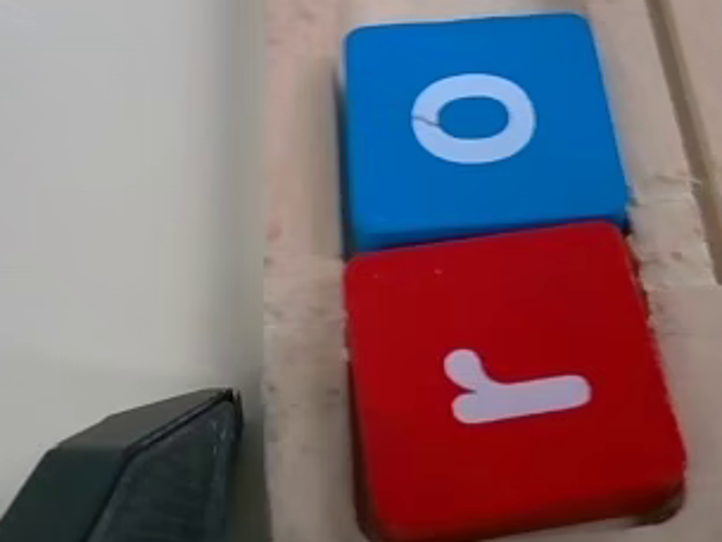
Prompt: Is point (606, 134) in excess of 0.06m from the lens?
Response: Yes

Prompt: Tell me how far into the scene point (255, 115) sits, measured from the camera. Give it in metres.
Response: It's 0.133m away.

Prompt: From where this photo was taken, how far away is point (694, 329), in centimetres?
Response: It's roughly 9.8cm from the lens.

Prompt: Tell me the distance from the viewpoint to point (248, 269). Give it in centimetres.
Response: Roughly 12.0cm from the viewpoint.

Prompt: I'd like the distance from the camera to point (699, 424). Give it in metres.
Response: Depth: 0.091m.

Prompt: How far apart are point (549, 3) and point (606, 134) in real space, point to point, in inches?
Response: My estimate is 1.4in.

